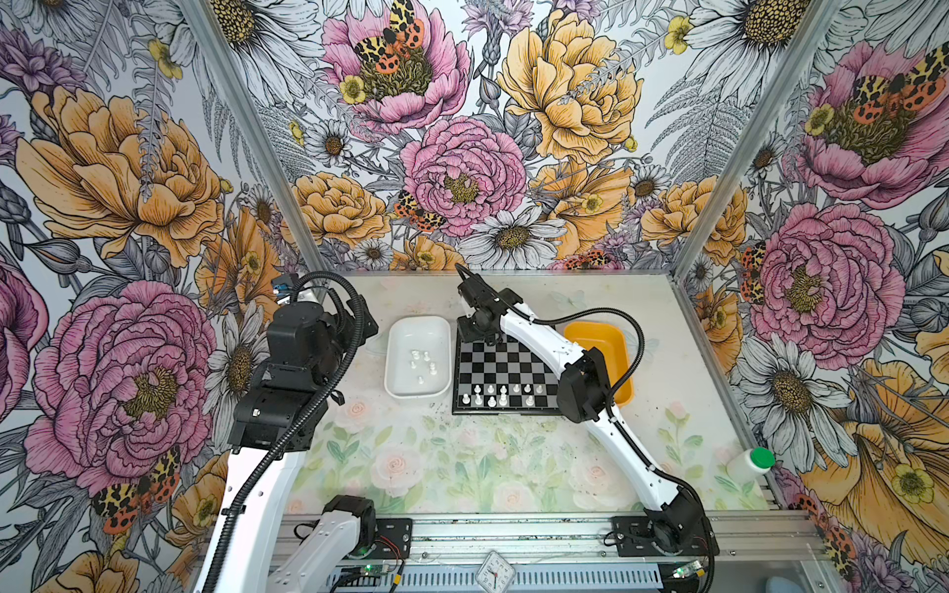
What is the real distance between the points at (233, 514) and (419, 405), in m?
0.572
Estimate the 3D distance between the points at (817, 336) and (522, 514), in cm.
71.1
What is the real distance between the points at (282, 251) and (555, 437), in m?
0.893
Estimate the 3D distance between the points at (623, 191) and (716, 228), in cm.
30.7
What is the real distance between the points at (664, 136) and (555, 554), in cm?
99.5
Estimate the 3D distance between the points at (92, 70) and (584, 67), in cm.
85.6
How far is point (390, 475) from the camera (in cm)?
83.3
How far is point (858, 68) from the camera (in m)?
0.686
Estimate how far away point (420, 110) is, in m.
0.901
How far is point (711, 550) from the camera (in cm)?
73.7
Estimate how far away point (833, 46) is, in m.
0.735
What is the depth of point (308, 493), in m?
0.813
